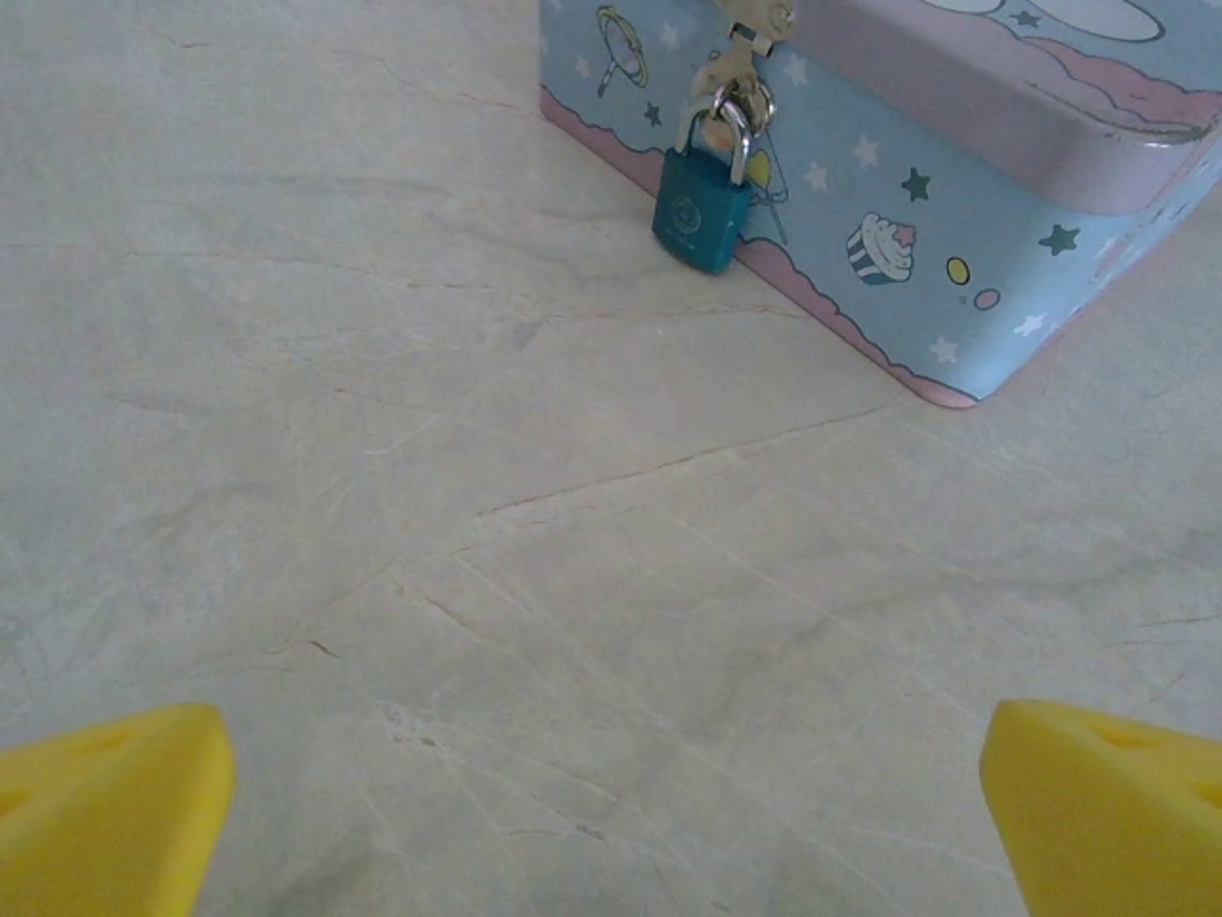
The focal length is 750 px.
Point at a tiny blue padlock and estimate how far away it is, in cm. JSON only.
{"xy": [707, 191], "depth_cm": 18.6}
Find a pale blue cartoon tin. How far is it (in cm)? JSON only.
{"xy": [965, 167], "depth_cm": 14.3}
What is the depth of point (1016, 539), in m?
0.163
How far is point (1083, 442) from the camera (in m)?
0.179
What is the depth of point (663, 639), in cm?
14.6
